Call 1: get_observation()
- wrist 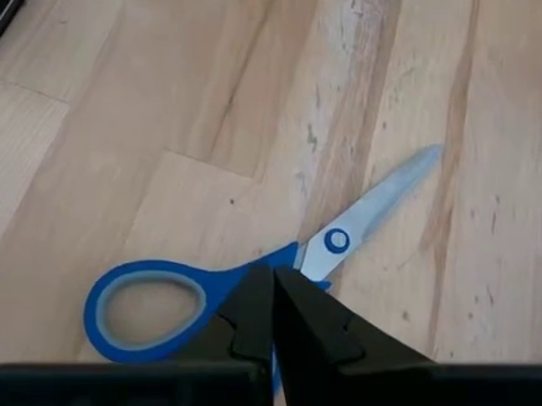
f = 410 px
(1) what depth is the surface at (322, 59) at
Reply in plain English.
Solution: It's 213 mm away.
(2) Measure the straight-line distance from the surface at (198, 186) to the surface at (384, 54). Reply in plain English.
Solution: 127 mm
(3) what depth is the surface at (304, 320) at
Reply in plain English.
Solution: The camera is 73 mm from the surface at (304, 320).
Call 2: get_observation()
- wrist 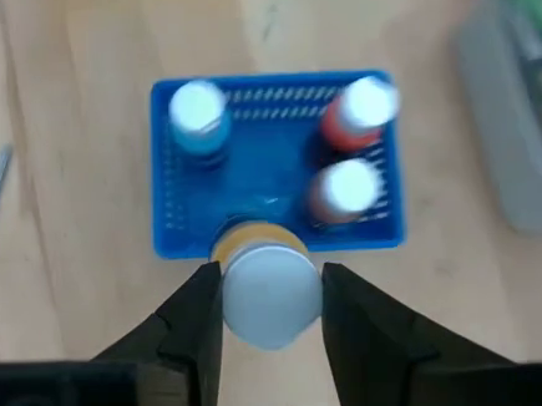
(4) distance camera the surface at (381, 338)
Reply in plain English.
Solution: 69 mm.
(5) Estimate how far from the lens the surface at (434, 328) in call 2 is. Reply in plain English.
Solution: 72 mm.
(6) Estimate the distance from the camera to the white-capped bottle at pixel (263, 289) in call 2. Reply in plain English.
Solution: It's roughly 98 mm from the lens.
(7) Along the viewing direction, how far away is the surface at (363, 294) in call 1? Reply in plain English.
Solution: The camera is 178 mm from the surface at (363, 294) in call 1.
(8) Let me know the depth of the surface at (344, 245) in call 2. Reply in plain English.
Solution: About 245 mm from the camera.
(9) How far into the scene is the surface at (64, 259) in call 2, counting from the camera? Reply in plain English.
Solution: Around 284 mm.
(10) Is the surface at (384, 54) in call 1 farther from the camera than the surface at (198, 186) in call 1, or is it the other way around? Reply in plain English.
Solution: The surface at (384, 54) in call 1 is further away.
